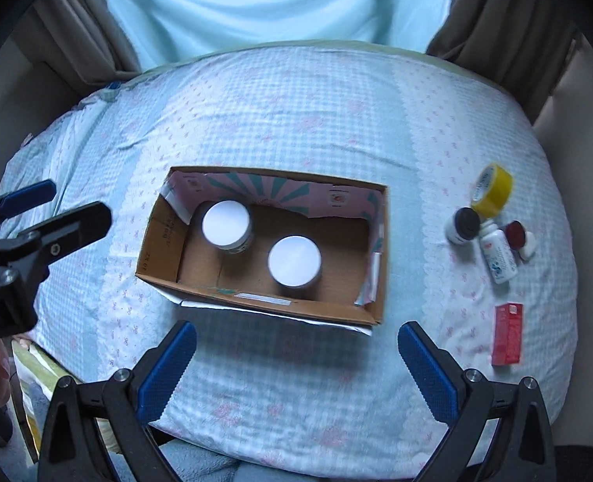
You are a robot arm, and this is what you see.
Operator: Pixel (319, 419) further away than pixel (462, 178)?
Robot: no
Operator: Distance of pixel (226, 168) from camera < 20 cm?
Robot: no
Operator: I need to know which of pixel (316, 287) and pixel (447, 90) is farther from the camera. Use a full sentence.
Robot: As for pixel (316, 287) and pixel (447, 90), the farther away is pixel (447, 90).
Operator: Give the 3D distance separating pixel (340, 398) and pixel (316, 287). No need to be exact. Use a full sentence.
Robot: The distance separating pixel (340, 398) and pixel (316, 287) is roughly 17 cm.
